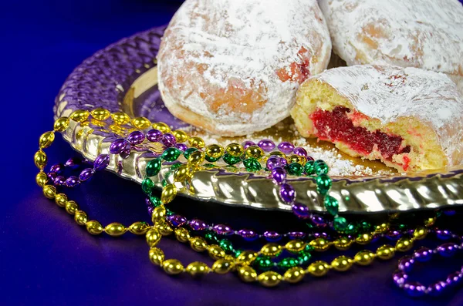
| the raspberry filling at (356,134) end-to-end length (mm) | 59 |
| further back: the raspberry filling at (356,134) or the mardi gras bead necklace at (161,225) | raspberry filling |
